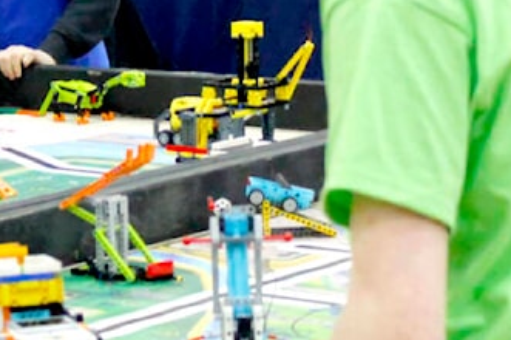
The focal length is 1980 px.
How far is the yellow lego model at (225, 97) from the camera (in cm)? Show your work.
Opposite edges: (264, 23), (165, 149)
True span: about 24.6 cm
Apparent span = sqrt((264 - 165)^2 + (149 - 23)^2) = 160 px
Distance = focal length * true span / apparent span = 1980 * 24.6 / 160 = 304.4 cm
